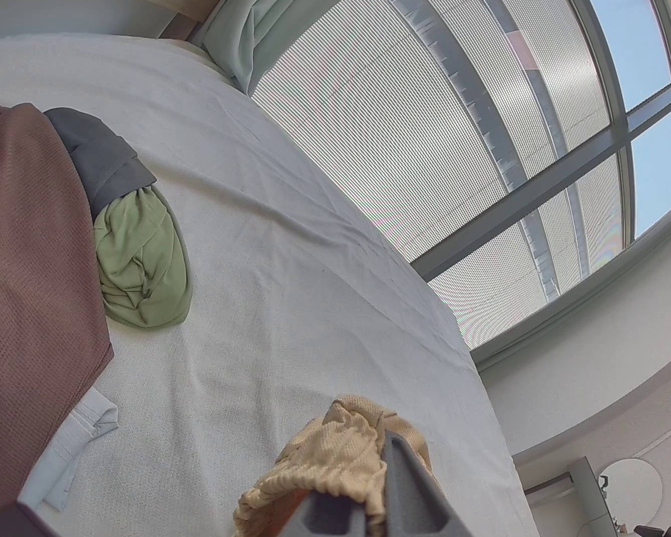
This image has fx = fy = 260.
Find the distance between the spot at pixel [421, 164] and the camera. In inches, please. 46.1 in
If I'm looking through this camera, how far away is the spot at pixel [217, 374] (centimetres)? 22.6 cm
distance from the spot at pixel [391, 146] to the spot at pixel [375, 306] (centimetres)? 82.9 cm
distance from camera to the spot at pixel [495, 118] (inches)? 40.4 in
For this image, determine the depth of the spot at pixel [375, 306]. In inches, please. 24.6 in
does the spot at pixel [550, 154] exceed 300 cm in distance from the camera no
